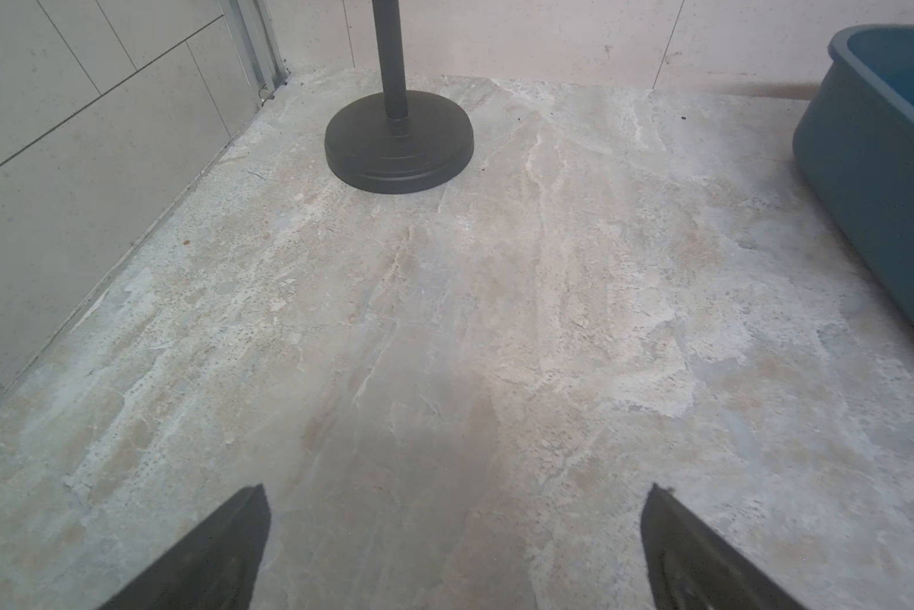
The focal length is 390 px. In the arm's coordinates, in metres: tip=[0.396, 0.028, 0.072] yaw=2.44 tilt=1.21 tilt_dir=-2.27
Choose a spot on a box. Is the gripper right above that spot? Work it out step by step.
Box: at (907, 225)
Spot straight below the gripper: (461, 541)
Error right in the image ≈ 0.213 m
Error up in the image ≈ 0.113 m
Image right, in the arm's axes = (cos(yaw), sin(yaw)) = (cos(2.44), sin(2.44)) = (-0.764, 0.645)
Image up, in the arm's axes = (-sin(yaw), cos(yaw)) = (-0.645, -0.764)
Move = error right * image right + error up * image up = 0.213 * (-0.764, 0.645) + 0.113 * (-0.645, -0.764) = (-0.236, 0.051) m
New position = tip + move = (0.396, 0.028) + (-0.236, 0.051) = (0.160, 0.079) m
Distance to move = sqrt((-0.236)^2 + 0.051^2) = 0.241 m
Lined up (within 0.02 m)? 0.241 >= 0.02, so no
